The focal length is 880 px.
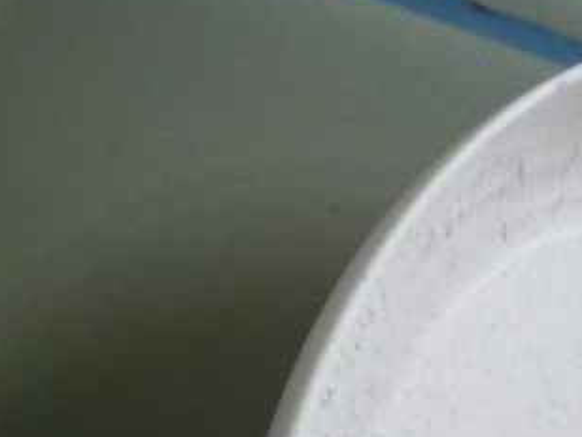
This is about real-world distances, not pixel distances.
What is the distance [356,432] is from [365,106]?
114 millimetres

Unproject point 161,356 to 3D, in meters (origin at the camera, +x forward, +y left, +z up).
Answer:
(0.242, 0.036, -0.038)

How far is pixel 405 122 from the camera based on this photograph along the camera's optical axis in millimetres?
276

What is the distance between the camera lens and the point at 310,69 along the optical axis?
0.845ft

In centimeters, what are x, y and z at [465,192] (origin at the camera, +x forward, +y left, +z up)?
(19.1, -3.6, 0.6)

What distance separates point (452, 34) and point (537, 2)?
0.035 meters

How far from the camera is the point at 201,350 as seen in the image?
0.814 ft

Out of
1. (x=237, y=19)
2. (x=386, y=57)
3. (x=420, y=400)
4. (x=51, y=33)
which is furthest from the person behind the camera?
(x=386, y=57)

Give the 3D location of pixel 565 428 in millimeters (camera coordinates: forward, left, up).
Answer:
(219, -64, -49)

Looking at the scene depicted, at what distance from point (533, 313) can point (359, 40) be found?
0.097 m

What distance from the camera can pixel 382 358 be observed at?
0.188 m

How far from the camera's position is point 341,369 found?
0.592ft

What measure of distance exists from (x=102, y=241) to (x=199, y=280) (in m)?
0.031

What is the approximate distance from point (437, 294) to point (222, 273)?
7.4 centimetres

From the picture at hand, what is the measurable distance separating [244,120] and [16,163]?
2.60 inches

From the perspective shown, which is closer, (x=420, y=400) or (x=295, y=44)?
(x=420, y=400)

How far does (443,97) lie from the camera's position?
0.282 meters

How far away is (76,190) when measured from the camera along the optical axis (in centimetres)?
22.7

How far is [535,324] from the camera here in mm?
214

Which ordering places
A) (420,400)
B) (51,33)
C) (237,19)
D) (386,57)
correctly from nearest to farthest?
(420,400) < (51,33) < (237,19) < (386,57)

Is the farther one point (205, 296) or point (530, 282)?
point (205, 296)

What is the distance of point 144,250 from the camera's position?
0.781 ft
